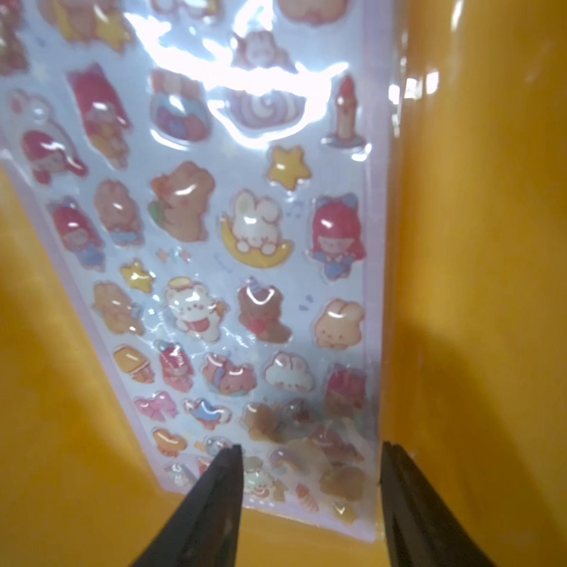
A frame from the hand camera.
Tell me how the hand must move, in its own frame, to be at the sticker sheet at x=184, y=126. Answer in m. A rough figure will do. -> Left 0.03m, up 0.09m, forward 0.01m.
